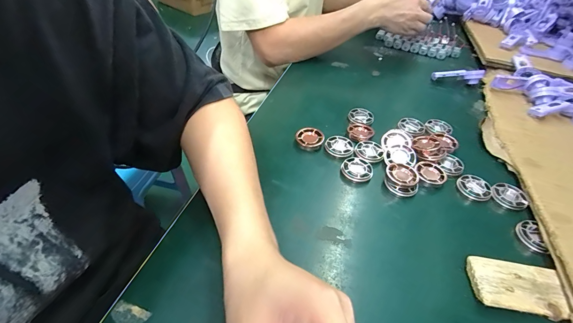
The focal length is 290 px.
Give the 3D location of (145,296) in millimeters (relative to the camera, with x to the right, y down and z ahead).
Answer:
(-121, 116, 253)

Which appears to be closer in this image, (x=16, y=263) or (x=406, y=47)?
(x=16, y=263)

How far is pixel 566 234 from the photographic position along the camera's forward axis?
305 mm

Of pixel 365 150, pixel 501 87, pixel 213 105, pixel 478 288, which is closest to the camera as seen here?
pixel 478 288

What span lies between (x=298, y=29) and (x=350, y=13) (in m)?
0.109

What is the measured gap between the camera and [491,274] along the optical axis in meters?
0.277

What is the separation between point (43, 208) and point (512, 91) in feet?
2.379

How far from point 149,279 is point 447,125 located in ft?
1.487

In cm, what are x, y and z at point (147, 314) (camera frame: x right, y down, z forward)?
(-11.5, 12.6, 24.2)

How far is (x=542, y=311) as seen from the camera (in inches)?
10.08

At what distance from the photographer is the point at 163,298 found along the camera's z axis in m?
0.253

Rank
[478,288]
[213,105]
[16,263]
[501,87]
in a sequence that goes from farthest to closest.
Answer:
[501,87], [213,105], [478,288], [16,263]

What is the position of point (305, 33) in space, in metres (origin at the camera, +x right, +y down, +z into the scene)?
(0.037, -0.251, 0.575)

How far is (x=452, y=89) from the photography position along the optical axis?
0.592m

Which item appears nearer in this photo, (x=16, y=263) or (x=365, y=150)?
(x=16, y=263)

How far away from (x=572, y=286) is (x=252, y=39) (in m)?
0.577

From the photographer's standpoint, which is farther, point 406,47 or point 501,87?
point 406,47

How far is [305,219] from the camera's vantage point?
1.068 ft

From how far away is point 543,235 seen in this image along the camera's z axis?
0.314m

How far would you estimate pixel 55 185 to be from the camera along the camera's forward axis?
10.78 inches

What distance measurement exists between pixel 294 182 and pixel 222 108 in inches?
4.85

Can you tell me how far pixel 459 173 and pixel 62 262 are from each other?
454 millimetres

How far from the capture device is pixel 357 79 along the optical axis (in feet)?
1.968
